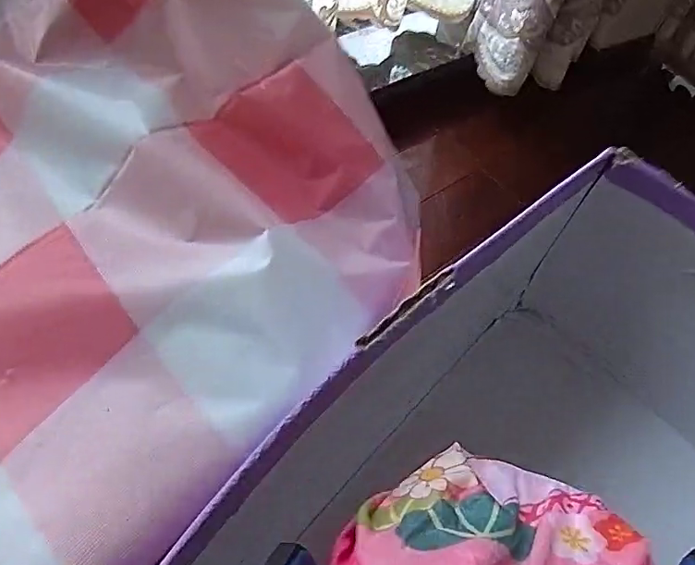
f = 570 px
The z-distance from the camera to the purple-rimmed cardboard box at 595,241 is 22.4 cm.
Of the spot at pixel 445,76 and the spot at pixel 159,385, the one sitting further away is the spot at pixel 445,76.
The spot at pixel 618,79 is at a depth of 128.3 cm.
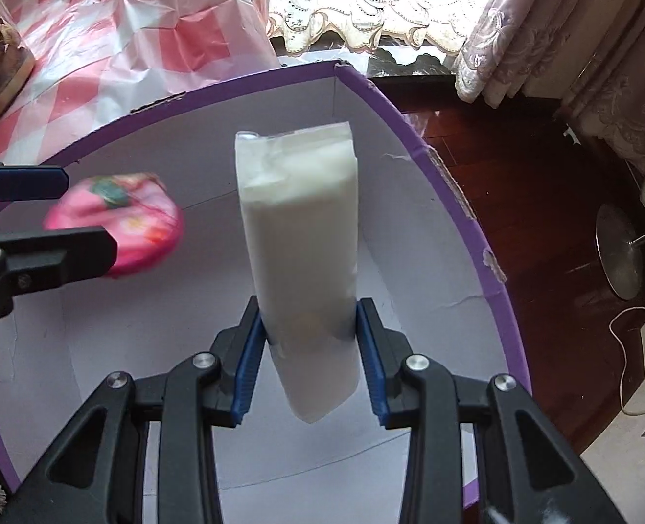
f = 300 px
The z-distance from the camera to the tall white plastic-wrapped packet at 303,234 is 8.1 cm.
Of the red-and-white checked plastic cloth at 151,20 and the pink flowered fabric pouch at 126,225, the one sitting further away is the red-and-white checked plastic cloth.
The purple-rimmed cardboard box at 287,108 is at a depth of 16.8 cm.
